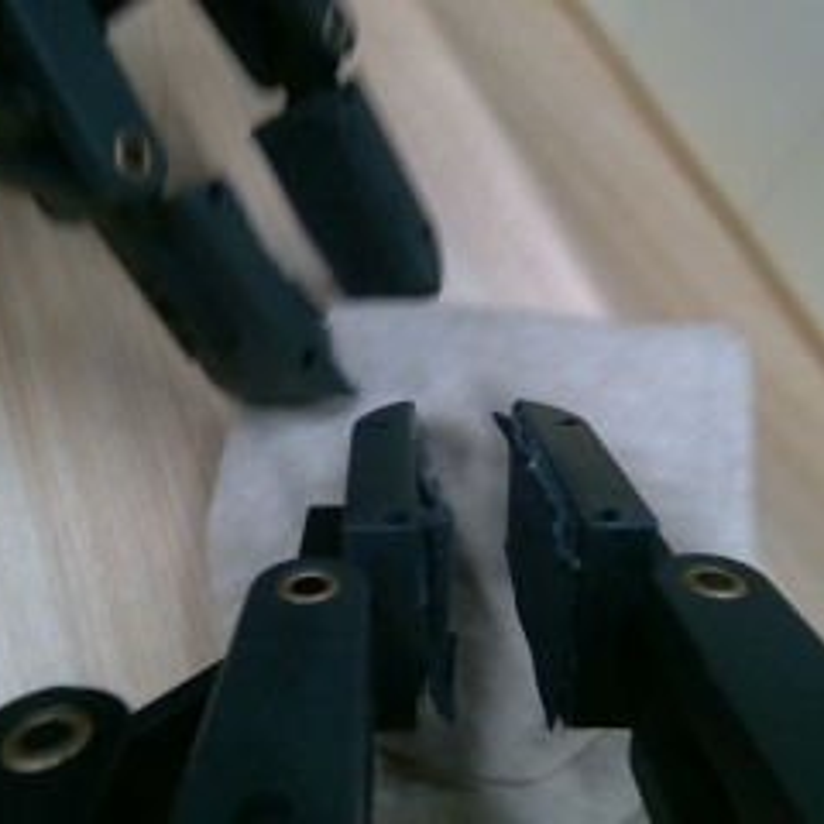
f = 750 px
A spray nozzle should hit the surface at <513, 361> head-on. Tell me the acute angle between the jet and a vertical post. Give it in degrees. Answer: 15
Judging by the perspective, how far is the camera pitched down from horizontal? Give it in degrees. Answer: 61
